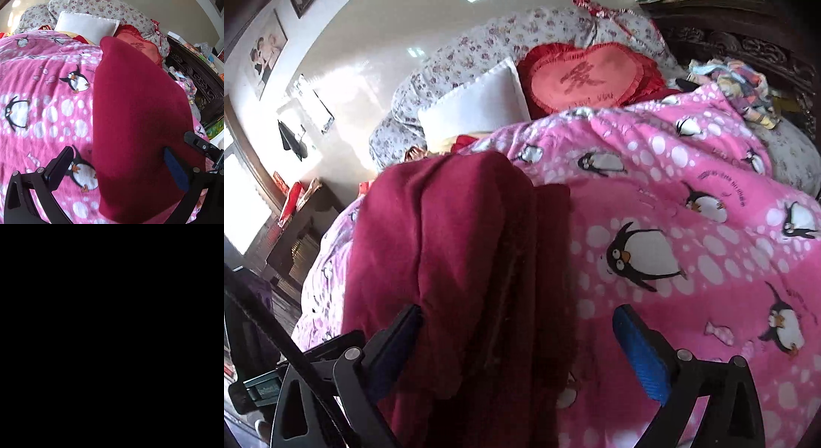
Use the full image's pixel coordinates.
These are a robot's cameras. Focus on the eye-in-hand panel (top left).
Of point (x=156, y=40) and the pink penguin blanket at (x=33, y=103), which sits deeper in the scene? point (x=156, y=40)
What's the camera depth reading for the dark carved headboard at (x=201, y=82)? about 629 mm
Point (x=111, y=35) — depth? about 551 mm
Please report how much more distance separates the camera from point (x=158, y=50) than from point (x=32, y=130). about 546 mm
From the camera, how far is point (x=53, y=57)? about 161 mm
